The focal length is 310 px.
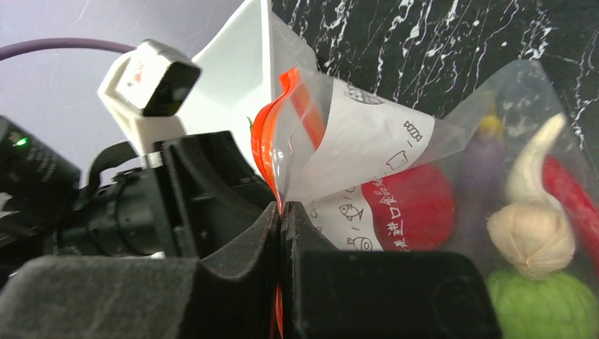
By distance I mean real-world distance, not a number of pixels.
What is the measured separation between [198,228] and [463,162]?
0.29 meters

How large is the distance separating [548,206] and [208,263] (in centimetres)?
31.9

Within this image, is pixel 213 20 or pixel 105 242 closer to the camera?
pixel 105 242

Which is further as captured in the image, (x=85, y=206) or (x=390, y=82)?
(x=390, y=82)

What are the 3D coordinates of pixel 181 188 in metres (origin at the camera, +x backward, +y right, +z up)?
(-0.173, -0.067, -0.009)

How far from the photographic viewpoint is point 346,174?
0.534 feet

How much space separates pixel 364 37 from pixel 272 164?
418 millimetres

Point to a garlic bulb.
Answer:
[533, 236]

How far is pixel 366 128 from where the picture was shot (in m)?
0.16

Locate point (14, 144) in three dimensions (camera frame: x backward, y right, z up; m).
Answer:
(-0.158, -0.149, 0.015)

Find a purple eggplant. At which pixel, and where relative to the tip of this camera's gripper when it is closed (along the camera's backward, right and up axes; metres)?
(480, 169), offset (-0.173, 0.200, 0.020)

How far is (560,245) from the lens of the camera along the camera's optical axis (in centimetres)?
25.2

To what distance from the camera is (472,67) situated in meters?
0.35

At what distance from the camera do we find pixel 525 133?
11.78 inches

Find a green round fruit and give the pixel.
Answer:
(544,306)

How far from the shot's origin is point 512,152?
0.999 feet

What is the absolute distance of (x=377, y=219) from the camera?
183 millimetres

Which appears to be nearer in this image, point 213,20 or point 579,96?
point 579,96

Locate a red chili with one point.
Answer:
[573,198]

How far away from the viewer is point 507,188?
0.30 meters

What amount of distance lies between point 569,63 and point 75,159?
741 millimetres
